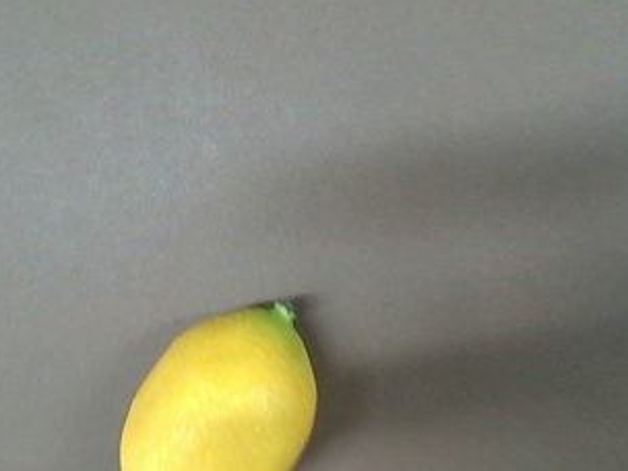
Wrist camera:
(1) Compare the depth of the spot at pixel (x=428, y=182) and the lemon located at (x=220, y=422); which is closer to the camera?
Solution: The lemon located at (x=220, y=422).
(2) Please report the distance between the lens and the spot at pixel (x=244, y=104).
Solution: 12.3 inches.
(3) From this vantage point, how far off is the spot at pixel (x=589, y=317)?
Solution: 12.3 inches.
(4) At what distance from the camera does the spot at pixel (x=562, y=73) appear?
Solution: 12.1 inches.
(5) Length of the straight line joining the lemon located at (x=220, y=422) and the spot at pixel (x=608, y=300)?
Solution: 6.2 inches.
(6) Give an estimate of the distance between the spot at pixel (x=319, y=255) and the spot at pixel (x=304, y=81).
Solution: 2.6 inches.
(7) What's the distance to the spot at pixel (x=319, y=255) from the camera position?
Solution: 12.4 inches.
